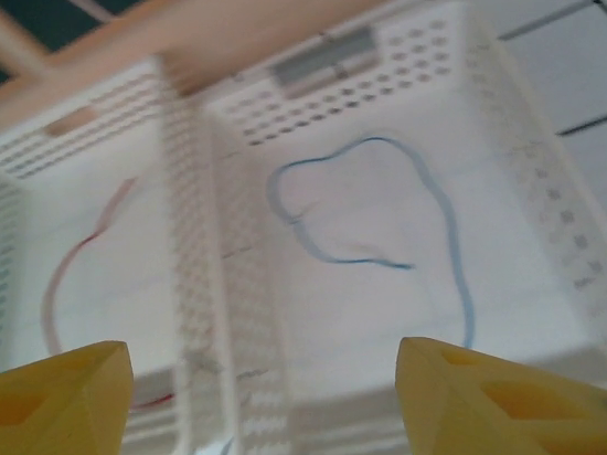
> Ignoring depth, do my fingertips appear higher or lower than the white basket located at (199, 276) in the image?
lower
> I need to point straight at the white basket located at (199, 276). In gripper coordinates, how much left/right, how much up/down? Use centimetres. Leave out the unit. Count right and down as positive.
(-4.2, 11.7)
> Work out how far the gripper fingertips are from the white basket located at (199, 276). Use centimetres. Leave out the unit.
22.8
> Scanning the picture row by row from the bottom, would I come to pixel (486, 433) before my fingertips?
yes
